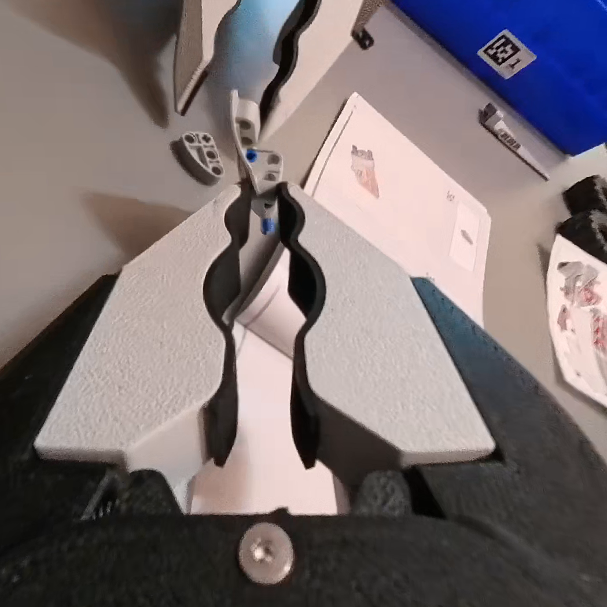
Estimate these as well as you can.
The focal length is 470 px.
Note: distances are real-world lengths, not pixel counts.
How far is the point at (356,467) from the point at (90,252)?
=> 122 millimetres.
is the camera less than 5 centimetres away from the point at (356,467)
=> No.
